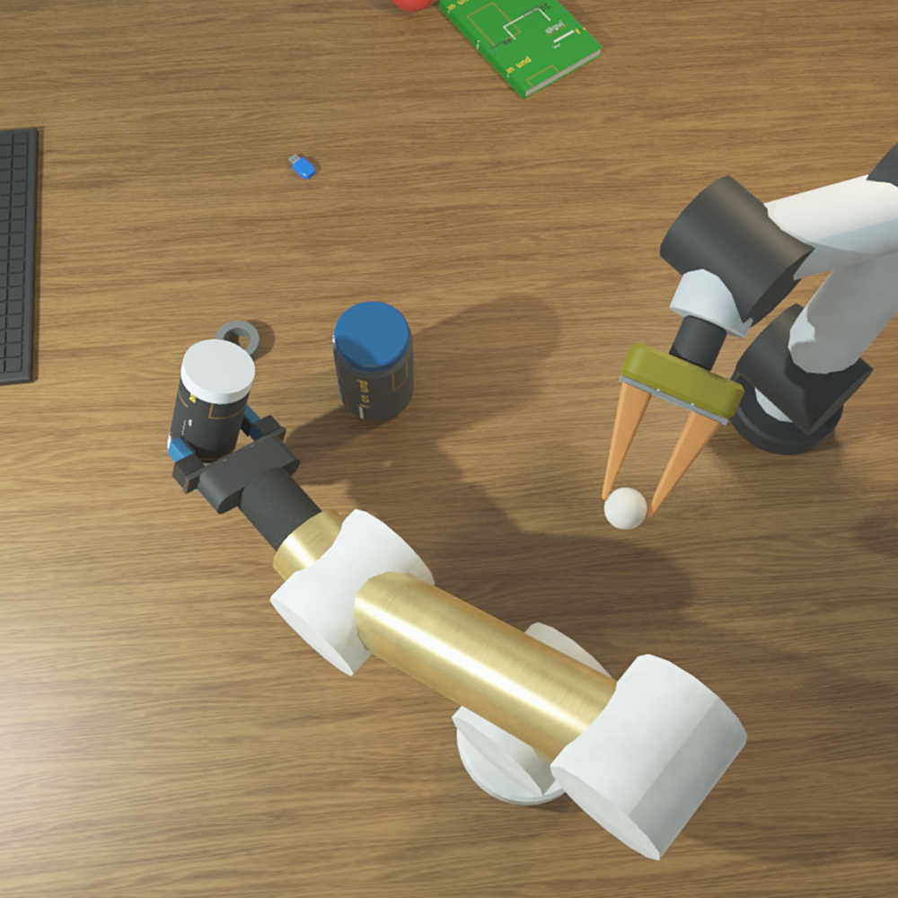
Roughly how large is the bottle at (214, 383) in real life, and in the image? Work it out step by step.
Physical size ≈ 11.8 cm
Edges: (196, 456), (225, 341)
Size in the image = √((225 - 196)² + (456 - 341)²) = 119 px
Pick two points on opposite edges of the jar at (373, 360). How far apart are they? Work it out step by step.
Physical size ≈ 8.2 cm
Edges: (335, 362), (412, 359)
Size in the image = √((412 - 335)² + (362 - 359)²) = 77 px
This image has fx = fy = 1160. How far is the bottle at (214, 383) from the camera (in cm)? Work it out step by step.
Depth = focal length × physical size / size in the image = 1160 × 11.8 / 119 = 115.0 cm
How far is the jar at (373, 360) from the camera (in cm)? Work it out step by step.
Depth = focal length × physical size / size in the image = 1160 × 8.2 / 77 = 123.5 cm
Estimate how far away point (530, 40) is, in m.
1.54
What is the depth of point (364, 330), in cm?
122.4
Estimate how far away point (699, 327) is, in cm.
106.9
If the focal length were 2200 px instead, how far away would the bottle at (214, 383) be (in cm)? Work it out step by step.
Depth = focal length × physical size / size in the image = 2200 × 11.8 / 119 = 218.2 cm
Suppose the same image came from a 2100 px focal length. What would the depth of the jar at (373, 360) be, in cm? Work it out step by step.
Depth = focal length × physical size / size in the image = 2100 × 8.2 / 77 = 223.6 cm
